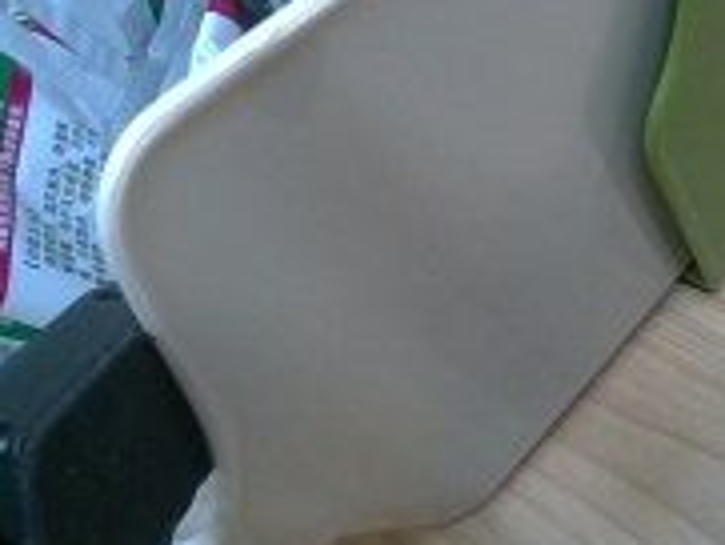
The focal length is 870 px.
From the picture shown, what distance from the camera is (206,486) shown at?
9.5 centimetres

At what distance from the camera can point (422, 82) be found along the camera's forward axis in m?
0.084

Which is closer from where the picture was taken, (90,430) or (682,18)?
(90,430)

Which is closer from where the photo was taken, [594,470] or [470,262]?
[470,262]

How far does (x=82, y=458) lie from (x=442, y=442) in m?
0.073

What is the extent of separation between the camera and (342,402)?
0.329 ft

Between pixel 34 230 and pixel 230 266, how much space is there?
89mm

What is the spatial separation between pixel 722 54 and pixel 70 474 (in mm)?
109

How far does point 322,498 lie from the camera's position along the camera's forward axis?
0.110 metres

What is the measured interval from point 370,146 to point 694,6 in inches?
2.31

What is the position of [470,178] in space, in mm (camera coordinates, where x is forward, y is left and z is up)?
(96, -12, 10)

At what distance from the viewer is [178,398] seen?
0.084 meters

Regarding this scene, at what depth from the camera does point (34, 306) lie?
0.150 metres

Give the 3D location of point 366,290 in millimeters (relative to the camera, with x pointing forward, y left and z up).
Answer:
(93, -1, -2)

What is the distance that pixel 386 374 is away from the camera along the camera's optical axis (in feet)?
0.344

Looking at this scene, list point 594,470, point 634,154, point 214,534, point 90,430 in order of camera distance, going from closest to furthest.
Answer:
point 90,430, point 214,534, point 634,154, point 594,470

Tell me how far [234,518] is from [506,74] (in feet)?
0.185

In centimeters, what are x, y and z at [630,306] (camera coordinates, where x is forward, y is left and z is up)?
(16.7, -5.3, -0.7)

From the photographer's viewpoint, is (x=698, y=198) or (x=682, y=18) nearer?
(x=682, y=18)

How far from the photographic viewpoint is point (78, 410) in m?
0.069

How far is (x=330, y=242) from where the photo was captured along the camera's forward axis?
0.283 feet

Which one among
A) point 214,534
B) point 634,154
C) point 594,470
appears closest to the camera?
point 214,534
